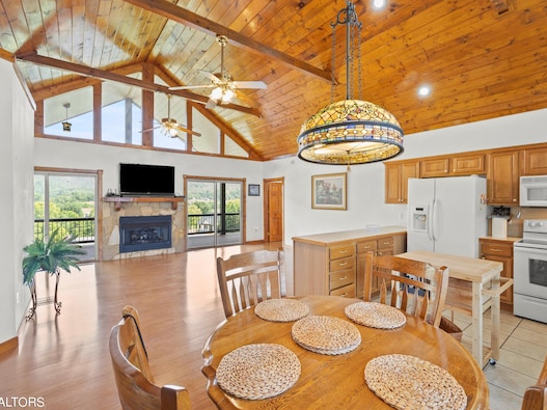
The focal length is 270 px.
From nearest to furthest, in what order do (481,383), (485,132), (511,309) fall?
(481,383), (511,309), (485,132)

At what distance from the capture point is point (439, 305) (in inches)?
59.9

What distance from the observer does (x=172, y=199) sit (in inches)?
273

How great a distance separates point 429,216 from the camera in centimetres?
385

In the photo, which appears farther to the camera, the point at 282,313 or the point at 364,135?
the point at 282,313

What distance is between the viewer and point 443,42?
126 inches

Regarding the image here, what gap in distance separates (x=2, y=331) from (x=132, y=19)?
14.4 ft

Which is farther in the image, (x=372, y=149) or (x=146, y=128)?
(x=146, y=128)

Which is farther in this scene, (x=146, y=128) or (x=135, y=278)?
(x=146, y=128)

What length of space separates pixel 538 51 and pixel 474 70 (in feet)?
1.97

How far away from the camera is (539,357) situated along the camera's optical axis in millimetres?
2396

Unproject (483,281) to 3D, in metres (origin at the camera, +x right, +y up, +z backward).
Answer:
(1.61, -0.59, -2.04)

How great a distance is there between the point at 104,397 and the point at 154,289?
2364 millimetres

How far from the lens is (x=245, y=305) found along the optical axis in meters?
1.86

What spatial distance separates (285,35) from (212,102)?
1447 mm

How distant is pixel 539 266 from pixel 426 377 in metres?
3.29

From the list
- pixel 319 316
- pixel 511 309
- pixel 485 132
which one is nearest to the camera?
pixel 319 316

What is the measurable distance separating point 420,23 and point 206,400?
430cm

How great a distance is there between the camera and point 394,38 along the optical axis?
3.40 metres

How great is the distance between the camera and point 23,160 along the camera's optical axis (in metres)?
3.22

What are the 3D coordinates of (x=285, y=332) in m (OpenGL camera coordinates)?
(0.06, -0.61, -1.32)

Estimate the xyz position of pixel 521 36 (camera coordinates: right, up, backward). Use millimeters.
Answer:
(2721, 1842, -2852)

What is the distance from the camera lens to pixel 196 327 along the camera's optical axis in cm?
303
